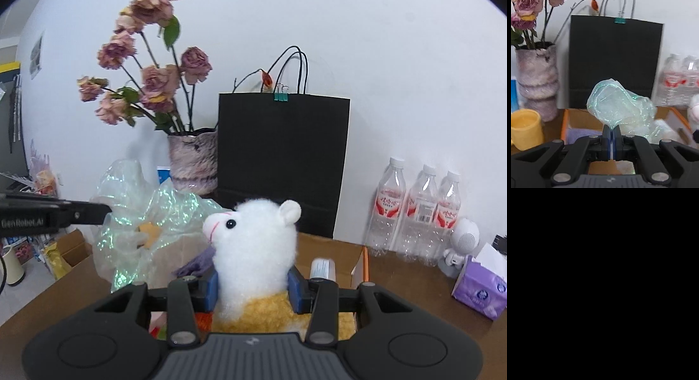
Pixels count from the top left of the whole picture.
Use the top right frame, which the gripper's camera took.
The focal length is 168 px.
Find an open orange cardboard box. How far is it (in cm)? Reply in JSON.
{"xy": [564, 127], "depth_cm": 37.8}
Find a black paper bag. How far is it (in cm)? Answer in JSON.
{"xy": [614, 62], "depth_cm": 45.0}
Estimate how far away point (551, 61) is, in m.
0.444
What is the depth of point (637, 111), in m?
0.157
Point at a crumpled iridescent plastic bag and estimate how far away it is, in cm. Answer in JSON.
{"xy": [622, 109], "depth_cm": 15.3}
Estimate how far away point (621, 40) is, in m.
0.431
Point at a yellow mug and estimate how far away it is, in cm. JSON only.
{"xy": [522, 129], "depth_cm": 35.1}
